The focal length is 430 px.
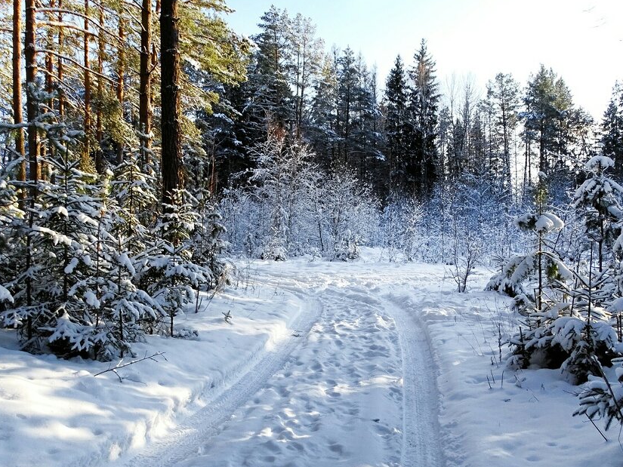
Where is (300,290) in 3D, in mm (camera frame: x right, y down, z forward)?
(-348, 1605, 12053)

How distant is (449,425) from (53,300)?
456 cm

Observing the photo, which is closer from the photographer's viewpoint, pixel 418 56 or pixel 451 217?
pixel 451 217

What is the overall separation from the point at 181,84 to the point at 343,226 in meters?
13.9

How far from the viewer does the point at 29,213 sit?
4889mm

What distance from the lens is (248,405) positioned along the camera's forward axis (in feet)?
14.8

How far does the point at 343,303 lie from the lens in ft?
33.6

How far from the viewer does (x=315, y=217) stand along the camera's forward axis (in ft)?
80.2

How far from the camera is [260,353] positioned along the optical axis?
20.7 ft

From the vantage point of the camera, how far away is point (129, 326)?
5.35 m

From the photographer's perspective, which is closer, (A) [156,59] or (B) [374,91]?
(A) [156,59]

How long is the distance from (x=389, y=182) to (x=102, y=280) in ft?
113

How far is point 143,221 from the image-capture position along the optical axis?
7966mm

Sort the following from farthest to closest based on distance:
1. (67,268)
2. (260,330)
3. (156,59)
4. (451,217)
1. (451,217)
2. (156,59)
3. (260,330)
4. (67,268)

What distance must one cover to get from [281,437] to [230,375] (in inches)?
69.2

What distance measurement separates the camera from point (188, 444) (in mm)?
3737

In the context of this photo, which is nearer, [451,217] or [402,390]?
[402,390]

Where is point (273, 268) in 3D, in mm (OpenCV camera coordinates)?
(-1519, 1396, 16639)

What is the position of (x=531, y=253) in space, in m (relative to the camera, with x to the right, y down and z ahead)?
(2.83, 0.26, 5.75)

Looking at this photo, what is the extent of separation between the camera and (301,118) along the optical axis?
35856 millimetres

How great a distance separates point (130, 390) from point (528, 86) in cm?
4670

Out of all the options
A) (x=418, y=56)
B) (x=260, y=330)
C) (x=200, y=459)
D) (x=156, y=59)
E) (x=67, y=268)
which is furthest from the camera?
(x=418, y=56)

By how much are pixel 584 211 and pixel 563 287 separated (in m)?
3.67
